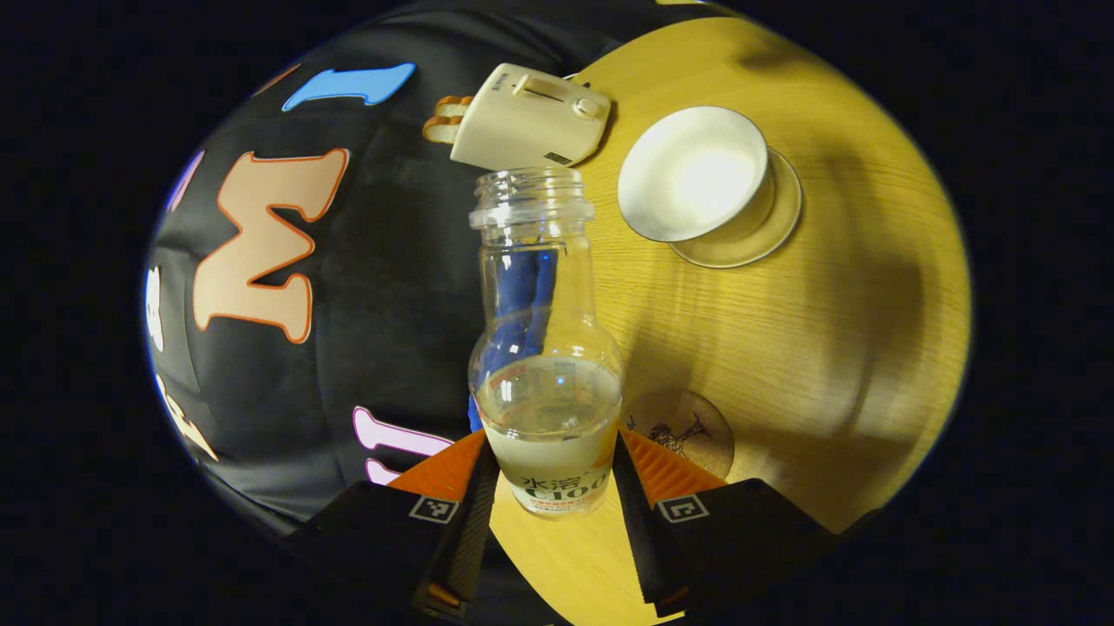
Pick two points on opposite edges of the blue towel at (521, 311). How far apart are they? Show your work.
Actual size: about 1.7 cm
Edges: (496, 307), (549, 316)
Size in pixels = sqrt((549 - 496)^2 + (316 - 307)^2) = 54 px
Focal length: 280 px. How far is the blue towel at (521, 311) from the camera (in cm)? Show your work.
Depth = focal length * actual size / size in pixels = 280 * 1.7 / 54 = 8.8 cm
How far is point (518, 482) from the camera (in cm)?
10.7
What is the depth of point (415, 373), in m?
0.452
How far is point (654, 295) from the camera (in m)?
0.182
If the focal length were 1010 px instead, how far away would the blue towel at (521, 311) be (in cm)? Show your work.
Depth = focal length * actual size / size in pixels = 1010 * 1.7 / 54 = 31.8 cm
